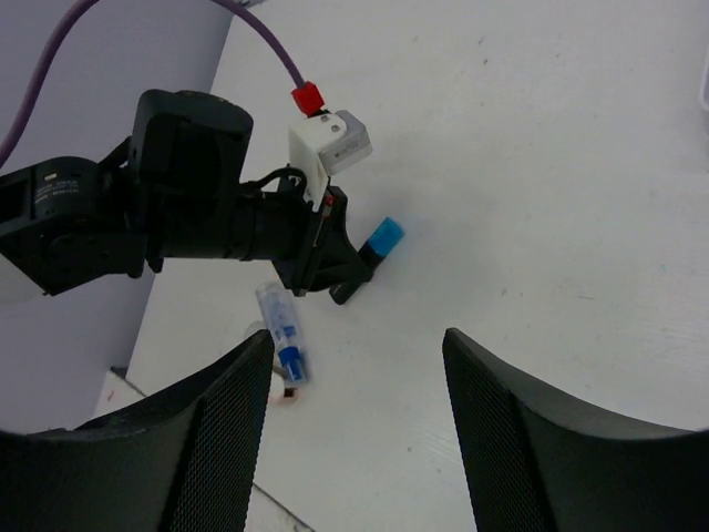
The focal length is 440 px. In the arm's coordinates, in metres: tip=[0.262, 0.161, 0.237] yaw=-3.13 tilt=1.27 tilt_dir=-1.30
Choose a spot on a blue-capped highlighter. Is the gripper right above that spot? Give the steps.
Blue-capped highlighter: at (384, 237)
Where the gripper would land: (564, 369)
Offset right in the picture: about -0.143 m
Offset up in the picture: about 0.134 m
Picture right, in the arm's axes = (cos(yaw), sin(yaw)) = (cos(-3.13), sin(-3.13)) = (-1.000, -0.012)
Picture up, in the arm's axes = (-sin(yaw), cos(yaw)) = (0.012, -1.000)
Move = offset right * picture right + offset up * picture up = -0.143 * (-1.000, -0.012) + 0.134 * (0.012, -1.000) = (0.145, -0.132) m
Goal = tip + move = (0.262, 0.161) + (0.145, -0.132) = (0.407, 0.029) m
Distance to move = sqrt(0.145^2 + (-0.132)^2) = 0.196 m
Lined up (within 0.02 m)? 0.196 >= 0.02, so no
